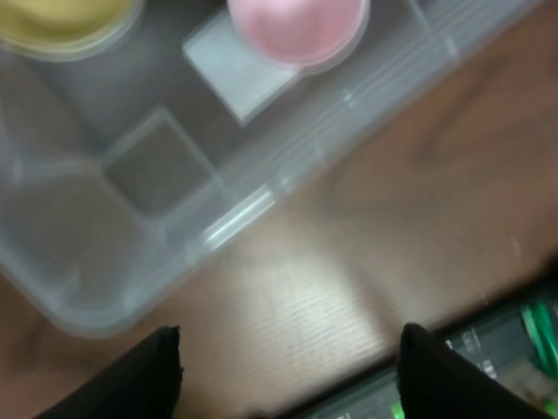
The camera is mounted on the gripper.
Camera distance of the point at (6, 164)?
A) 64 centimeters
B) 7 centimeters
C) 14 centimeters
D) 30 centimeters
D)
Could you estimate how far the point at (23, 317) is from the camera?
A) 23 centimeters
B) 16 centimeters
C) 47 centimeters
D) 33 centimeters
D)
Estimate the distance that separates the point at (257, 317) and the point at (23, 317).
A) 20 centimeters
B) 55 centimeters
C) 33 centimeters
A)
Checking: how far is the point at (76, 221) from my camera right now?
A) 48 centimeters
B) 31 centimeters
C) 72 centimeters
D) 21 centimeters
B)
